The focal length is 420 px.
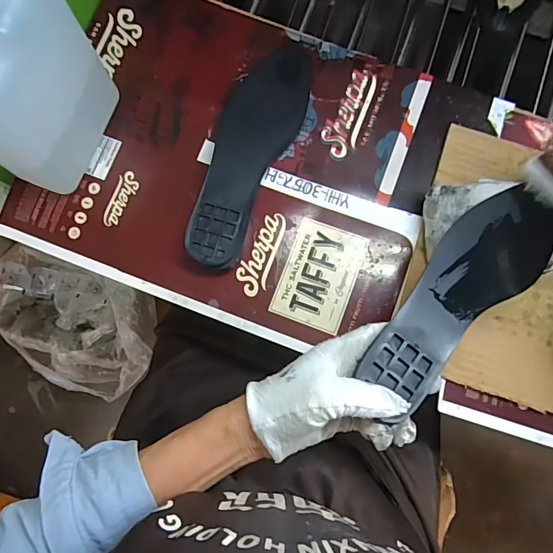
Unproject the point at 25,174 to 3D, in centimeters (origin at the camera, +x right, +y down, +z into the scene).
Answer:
(-23.1, -9.4, 38.3)

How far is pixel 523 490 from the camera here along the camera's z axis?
114.1 centimetres

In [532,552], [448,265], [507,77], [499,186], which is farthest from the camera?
[532,552]

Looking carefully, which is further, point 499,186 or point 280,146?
point 280,146

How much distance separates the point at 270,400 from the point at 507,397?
0.256 metres

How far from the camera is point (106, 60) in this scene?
1.487ft

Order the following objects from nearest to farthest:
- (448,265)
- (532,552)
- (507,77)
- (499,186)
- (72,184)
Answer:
(448,265)
(499,186)
(72,184)
(507,77)
(532,552)

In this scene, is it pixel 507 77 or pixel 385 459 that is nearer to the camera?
pixel 385 459

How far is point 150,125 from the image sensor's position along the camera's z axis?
1.466ft

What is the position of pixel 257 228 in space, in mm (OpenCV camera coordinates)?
(-20, -50, 433)

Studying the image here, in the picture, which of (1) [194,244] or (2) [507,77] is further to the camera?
(2) [507,77]

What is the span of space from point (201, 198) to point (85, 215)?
0.422ft

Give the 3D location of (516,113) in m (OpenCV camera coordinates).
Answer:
(0.259, -0.176, 0.449)

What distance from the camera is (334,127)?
451mm

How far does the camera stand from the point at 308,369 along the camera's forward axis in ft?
0.967

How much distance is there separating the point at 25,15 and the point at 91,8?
210 millimetres

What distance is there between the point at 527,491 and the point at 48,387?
1.359m

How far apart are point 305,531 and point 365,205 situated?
0.994ft

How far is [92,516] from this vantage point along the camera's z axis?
0.929 ft

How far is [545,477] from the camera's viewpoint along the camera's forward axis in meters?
1.145

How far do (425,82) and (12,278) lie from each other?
3.154 feet

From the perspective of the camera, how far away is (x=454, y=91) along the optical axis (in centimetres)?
45.5

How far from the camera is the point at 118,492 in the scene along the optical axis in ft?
0.945
